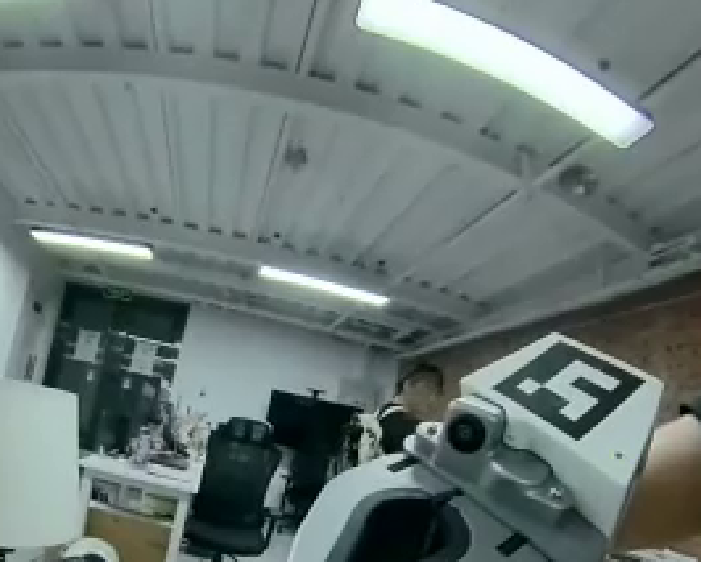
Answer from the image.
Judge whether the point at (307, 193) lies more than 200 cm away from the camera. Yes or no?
yes
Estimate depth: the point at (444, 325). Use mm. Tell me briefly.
The depth of the point at (444, 325) is 4893 mm.
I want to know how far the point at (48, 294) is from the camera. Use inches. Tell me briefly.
The distance between the lens and the point at (48, 294) is 146.8 in.
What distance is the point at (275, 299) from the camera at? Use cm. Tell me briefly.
Relative to the camera, the point at (275, 299) sits at a depth of 461.4 cm.
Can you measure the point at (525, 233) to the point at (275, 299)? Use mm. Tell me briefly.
The real-world distance between the point at (525, 233) and the point at (275, 299) is approximately 2616 mm.
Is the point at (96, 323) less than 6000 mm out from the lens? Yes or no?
yes
